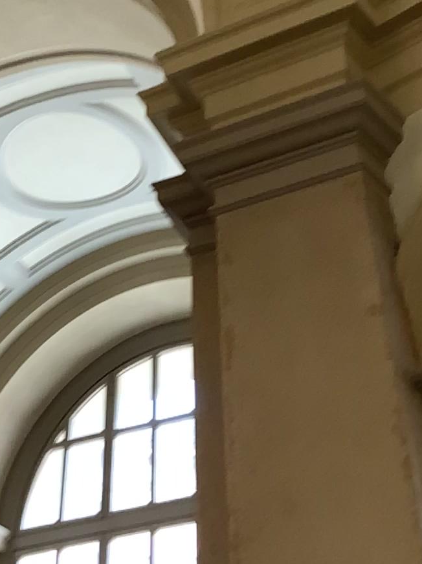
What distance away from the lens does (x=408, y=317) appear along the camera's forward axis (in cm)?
326

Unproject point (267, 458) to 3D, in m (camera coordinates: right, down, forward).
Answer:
(0.16, 0.50, 3.07)

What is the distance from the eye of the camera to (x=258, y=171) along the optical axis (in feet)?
12.0

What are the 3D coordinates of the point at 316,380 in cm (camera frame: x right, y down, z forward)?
(31, 29, 313)

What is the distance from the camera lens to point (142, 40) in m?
4.69

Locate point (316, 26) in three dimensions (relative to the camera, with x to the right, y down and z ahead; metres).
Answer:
(0.40, -0.97, 3.89)

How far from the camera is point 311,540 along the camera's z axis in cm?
288

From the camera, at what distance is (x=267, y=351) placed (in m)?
3.27

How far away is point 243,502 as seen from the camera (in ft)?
9.96

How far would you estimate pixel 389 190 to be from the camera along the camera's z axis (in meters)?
3.53

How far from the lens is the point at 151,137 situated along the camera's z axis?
4472 mm

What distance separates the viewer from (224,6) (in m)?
4.30
